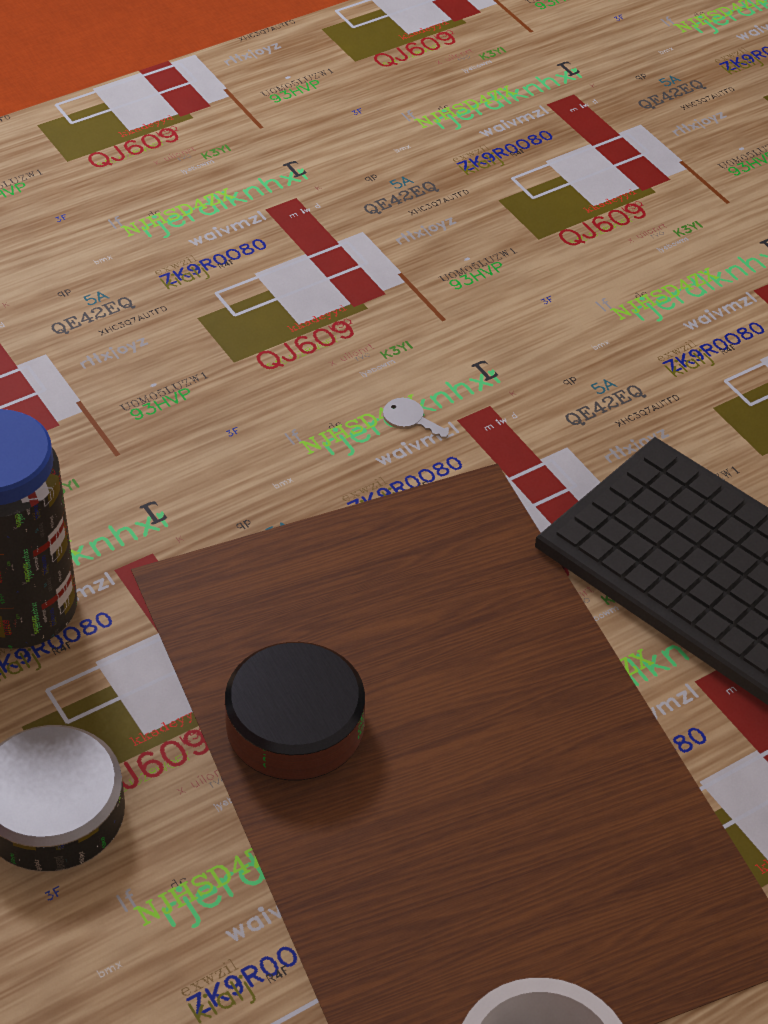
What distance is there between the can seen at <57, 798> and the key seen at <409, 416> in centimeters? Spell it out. forty-one centimetres
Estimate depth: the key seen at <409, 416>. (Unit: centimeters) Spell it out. one hundred forty-one centimetres
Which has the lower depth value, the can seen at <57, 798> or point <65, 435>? the can seen at <57, 798>
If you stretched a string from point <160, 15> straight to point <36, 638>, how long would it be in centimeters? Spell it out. two hundred fourteen centimetres
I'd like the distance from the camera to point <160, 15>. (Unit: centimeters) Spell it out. three hundred twenty-one centimetres
